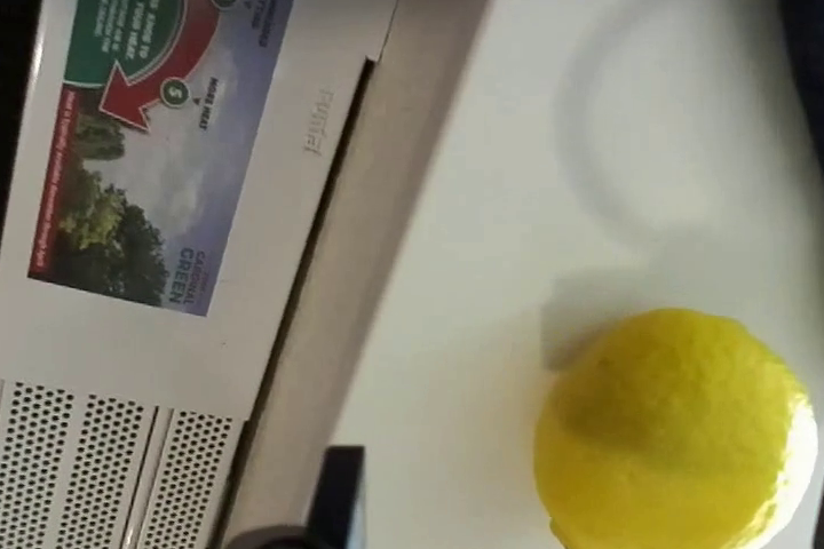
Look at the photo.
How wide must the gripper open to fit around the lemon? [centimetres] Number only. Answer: 7.1
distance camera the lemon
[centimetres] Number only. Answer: 19.7
